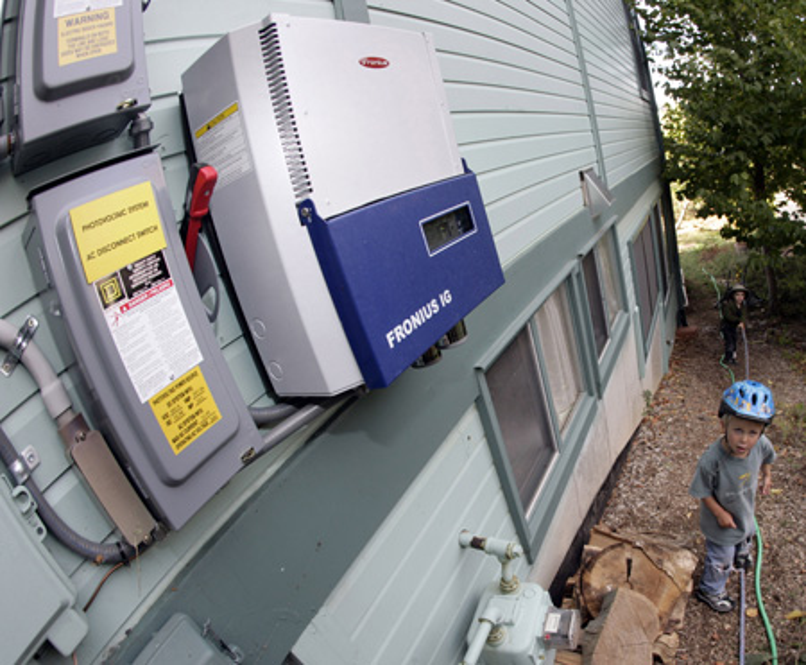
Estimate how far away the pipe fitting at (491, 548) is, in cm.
239.5
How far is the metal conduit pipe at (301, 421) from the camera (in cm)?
149.0
